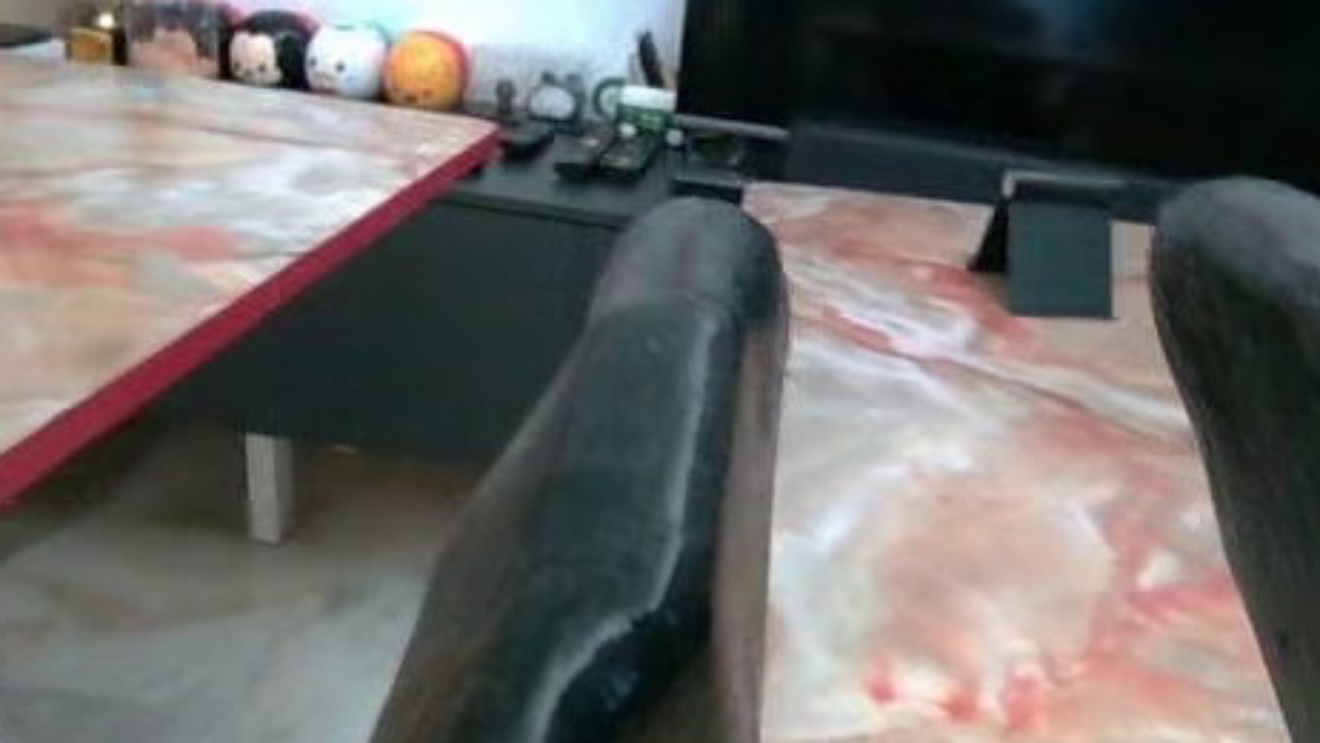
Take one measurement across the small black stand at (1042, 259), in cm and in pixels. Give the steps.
Actual size ≈ 8.4 cm
Opposite edges: (1039, 317), (1049, 171)
Size in the image = √((1049 − 1039)² + (317 − 171)²) = 146 px
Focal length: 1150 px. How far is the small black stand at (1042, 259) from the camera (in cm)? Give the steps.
Distance = focal length × actual size / size in the image = 1150 × 8.4 / 146 = 66.2 cm
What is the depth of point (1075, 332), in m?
0.650
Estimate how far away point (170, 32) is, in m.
1.452
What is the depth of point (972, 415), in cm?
52.6
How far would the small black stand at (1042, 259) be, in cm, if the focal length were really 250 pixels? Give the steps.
Distance = focal length × actual size / size in the image = 250 × 8.4 / 146 = 14.4 cm
